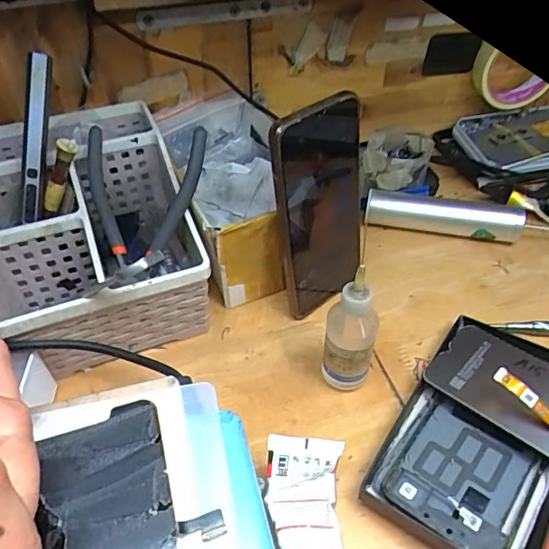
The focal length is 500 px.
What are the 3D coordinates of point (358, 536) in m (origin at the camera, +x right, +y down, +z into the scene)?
(0.050, 0.158, 0.302)

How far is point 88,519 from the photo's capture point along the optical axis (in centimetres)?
18.0

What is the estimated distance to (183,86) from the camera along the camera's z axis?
18.13 inches

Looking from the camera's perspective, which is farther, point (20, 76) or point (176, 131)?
point (176, 131)

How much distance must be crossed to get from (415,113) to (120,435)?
18.58 inches

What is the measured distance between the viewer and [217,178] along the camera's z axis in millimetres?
425

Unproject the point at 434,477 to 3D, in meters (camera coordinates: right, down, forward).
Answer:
(0.100, 0.127, 0.313)

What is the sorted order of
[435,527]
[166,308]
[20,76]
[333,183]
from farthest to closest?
1. [333,183]
2. [20,76]
3. [166,308]
4. [435,527]

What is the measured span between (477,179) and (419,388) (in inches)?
10.08

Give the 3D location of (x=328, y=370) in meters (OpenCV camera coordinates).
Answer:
(0.039, 0.069, 0.361)

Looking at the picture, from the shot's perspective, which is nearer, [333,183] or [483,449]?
[483,449]

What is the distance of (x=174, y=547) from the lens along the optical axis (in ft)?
0.559

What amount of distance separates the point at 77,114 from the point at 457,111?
393mm

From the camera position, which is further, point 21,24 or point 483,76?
point 483,76

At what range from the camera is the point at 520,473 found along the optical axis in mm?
311

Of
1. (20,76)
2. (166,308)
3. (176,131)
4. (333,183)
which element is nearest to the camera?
(166,308)

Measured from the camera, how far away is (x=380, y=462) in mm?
320

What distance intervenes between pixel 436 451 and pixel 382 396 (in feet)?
0.177

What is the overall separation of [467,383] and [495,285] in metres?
0.124

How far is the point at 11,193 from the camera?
1.352ft

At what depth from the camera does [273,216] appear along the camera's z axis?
0.363 metres

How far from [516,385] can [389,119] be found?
0.331 meters

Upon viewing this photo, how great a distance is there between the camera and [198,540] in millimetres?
175
